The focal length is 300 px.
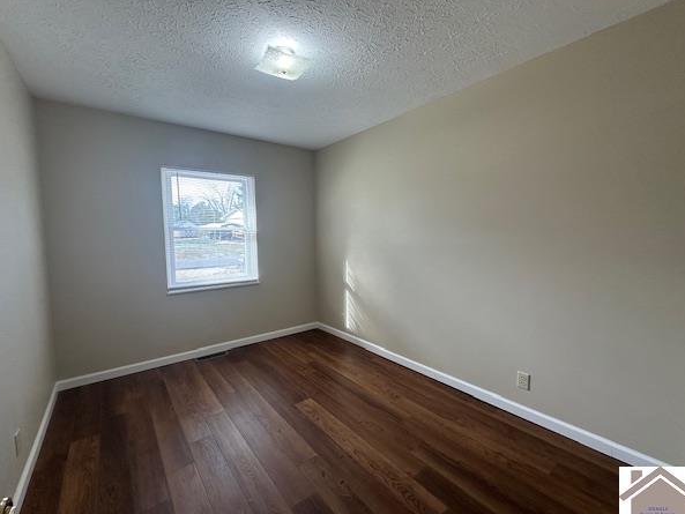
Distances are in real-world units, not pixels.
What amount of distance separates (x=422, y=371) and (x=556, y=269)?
4.71 ft

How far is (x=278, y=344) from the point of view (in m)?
3.50

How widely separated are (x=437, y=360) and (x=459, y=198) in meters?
1.43

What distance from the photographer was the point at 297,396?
2406 millimetres

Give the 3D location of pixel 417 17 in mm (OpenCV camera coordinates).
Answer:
(394, -1266, 1569)

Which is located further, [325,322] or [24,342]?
[325,322]

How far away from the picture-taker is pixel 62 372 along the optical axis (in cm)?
245

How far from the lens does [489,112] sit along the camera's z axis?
2.22 metres

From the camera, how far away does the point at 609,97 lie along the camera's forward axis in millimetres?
1711

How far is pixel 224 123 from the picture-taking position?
289cm

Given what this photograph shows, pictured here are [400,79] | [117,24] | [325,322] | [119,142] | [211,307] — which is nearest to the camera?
[117,24]

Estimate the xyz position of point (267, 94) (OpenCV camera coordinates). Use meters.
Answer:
(-0.61, -1.31, 2.35)

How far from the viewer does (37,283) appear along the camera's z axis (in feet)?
6.68

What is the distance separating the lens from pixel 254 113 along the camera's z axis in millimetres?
2699

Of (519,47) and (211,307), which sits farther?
(211,307)

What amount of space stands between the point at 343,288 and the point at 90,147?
9.27ft

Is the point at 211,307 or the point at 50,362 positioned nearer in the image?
the point at 50,362

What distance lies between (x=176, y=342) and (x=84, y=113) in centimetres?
223

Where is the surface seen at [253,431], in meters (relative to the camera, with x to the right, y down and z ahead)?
(-0.61, 1.18, 1.99)

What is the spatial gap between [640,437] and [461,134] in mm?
2207

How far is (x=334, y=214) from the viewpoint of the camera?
371cm

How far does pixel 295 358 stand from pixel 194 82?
263cm

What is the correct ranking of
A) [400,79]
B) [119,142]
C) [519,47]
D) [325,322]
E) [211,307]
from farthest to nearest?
[325,322] → [211,307] → [119,142] → [400,79] → [519,47]
